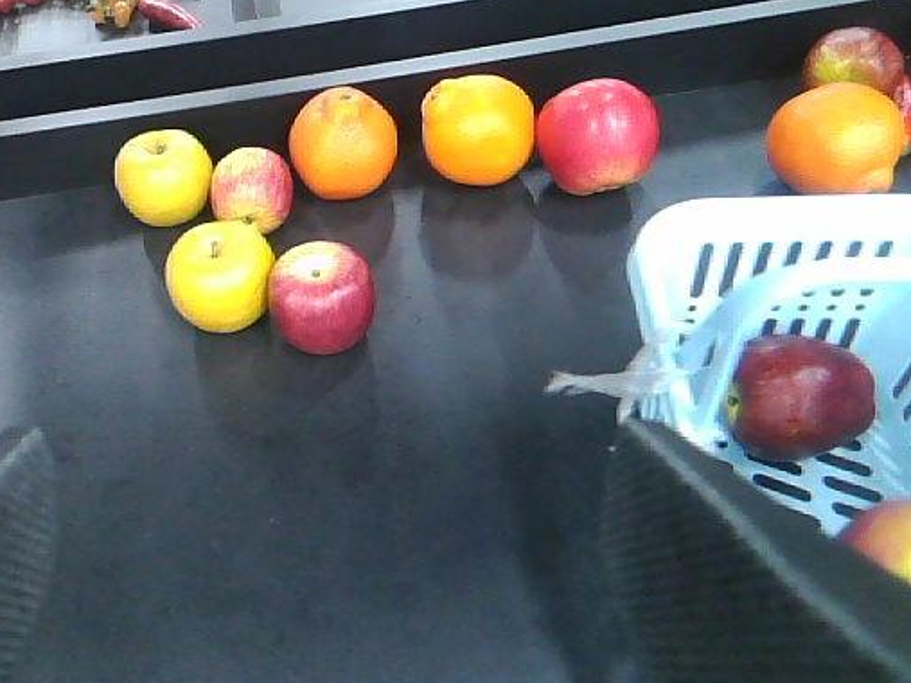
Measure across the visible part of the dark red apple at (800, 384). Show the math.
Physical size ≈ 7.1 cm
Edge pixels: (800, 335), (800, 457)
Apparent size = 457 - 335 = 122 px
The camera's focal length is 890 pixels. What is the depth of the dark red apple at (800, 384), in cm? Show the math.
Distance = focal length · physical size / apparent size = 890 · 7.1 / 122 = 51.8 cm
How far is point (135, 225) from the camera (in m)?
0.762
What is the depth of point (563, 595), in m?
0.506
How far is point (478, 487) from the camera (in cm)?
55.7
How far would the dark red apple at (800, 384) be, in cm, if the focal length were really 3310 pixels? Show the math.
Distance = focal length · physical size / apparent size = 3310 · 7.1 / 122 = 192.6 cm
